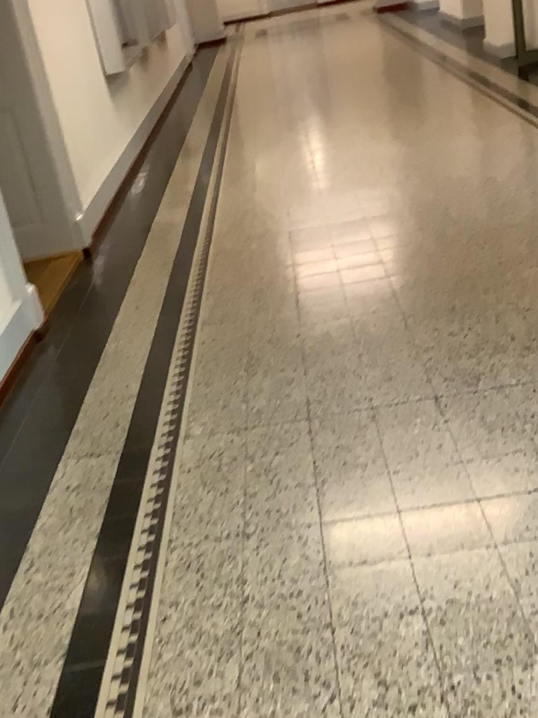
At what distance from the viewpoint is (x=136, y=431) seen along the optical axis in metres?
3.27

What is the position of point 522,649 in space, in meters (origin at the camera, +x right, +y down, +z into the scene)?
(0.51, 0.58, 2.01)

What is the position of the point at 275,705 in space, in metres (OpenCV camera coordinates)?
(0.01, 0.69, 1.99)

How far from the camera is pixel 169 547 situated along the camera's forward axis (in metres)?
2.59

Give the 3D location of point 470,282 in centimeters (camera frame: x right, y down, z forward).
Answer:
(80, -30, 394)

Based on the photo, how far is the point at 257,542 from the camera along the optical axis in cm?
253

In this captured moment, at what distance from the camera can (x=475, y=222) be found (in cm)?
466

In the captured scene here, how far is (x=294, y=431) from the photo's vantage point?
306 centimetres

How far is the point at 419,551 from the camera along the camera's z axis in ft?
7.79

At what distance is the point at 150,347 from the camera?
3.96 m

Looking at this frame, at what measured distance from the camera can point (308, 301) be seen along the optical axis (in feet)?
13.3

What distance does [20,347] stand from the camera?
4138 mm
